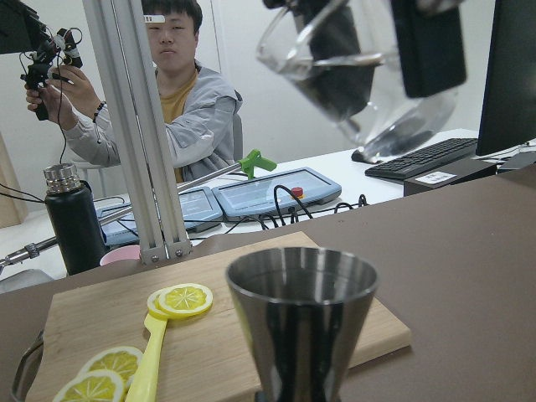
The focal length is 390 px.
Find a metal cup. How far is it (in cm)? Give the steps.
Location: (295, 343)
Opposite edges: (241, 324), (362, 324)
Size in the image = 362 - 241 = 121 px
Physical size ≈ 3.4 cm
Depth = focal length × physical size / size in the image = 390 × 3.4 / 121 = 11.0 cm
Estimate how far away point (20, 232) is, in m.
0.99
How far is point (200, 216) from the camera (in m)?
0.89
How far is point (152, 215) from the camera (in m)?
0.52
